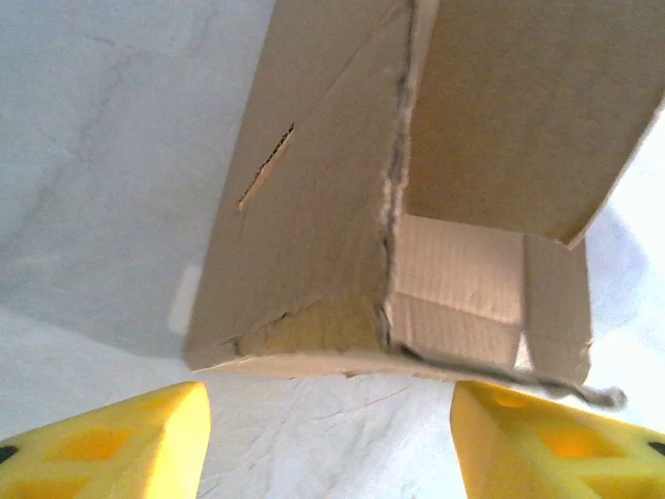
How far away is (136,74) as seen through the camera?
0.208 meters

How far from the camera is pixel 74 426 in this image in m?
0.070

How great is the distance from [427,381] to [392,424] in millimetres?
33

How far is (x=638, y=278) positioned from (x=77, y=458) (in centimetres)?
41.6

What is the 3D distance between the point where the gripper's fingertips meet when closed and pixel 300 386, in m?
0.112

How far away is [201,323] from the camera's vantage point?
0.180m

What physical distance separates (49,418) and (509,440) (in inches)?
6.55

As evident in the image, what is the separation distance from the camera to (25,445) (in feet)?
0.212

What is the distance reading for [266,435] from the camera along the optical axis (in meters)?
0.186

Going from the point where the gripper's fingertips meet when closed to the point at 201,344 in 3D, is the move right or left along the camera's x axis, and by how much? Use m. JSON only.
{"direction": "left", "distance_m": 0.055}

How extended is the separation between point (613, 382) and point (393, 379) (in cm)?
19.1

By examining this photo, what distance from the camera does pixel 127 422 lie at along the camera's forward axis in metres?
0.072

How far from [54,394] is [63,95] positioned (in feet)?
0.442

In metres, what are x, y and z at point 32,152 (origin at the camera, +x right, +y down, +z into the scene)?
(-0.130, -0.043, 0.178)

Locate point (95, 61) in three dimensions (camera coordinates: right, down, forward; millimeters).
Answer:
(-115, -94, 201)

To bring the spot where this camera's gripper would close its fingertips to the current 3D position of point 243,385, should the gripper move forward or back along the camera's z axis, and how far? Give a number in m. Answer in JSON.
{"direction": "forward", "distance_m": 0.095}

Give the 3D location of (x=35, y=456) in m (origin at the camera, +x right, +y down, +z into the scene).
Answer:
(-0.044, 0.031, 0.061)

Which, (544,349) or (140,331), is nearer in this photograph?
(140,331)

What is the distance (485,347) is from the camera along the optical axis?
0.253m

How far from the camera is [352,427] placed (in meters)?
0.204

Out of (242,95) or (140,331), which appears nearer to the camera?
(140,331)

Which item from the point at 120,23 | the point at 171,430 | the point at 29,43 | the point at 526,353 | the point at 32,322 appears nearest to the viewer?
the point at 171,430

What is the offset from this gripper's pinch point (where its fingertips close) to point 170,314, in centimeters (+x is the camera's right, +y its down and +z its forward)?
(-7.1, -0.6, 9.1)

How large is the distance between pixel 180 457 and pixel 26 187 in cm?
15.4

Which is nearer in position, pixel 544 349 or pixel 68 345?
pixel 68 345

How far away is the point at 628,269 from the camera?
343mm

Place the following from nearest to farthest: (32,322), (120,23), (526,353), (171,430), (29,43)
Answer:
1. (171,430)
2. (32,322)
3. (29,43)
4. (120,23)
5. (526,353)
